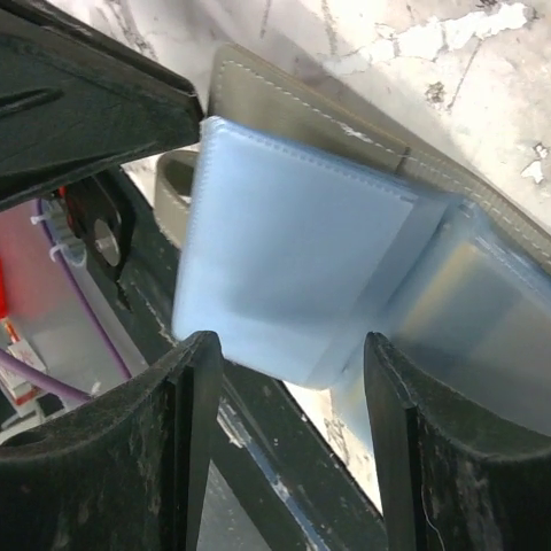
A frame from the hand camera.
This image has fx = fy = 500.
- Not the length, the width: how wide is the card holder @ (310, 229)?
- 59mm
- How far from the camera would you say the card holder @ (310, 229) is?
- 126mm
